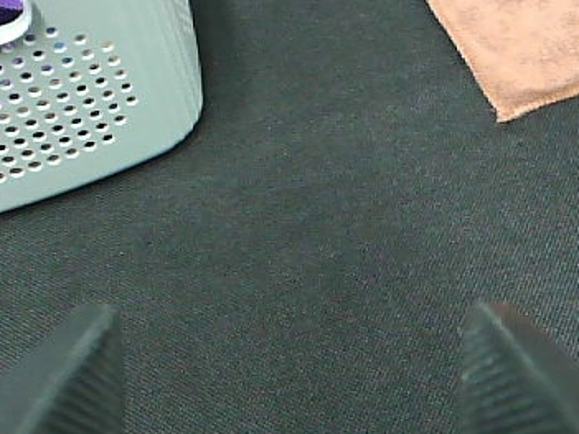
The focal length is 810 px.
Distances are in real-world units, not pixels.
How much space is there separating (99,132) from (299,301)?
0.134m

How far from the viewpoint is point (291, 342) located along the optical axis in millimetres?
391

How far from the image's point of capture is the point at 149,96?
41.4 centimetres

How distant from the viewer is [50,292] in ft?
1.400

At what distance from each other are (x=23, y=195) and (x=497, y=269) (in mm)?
250

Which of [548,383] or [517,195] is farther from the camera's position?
[517,195]

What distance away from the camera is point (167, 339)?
402 mm

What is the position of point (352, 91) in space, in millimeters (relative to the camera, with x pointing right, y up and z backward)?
(37, 74, -477)

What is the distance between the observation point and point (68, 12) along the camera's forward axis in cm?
35.0

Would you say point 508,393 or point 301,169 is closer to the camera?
point 508,393

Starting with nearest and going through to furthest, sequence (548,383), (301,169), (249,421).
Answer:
(548,383), (249,421), (301,169)

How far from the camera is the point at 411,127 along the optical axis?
0.456m

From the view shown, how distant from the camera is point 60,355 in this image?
10.0 centimetres

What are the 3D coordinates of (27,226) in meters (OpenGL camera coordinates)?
(-0.145, -0.005, -0.454)

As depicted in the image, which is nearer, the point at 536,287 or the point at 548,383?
the point at 548,383

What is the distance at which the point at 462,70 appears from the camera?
0.475 m

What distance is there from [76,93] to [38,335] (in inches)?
4.82

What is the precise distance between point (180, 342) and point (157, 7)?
0.161m

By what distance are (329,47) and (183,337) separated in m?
0.207

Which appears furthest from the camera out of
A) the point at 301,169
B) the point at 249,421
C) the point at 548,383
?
the point at 301,169

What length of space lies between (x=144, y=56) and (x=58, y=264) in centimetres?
12.4

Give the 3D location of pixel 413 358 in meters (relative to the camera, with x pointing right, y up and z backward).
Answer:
(0.056, -0.064, -0.378)

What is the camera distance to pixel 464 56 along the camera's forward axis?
0.482 metres
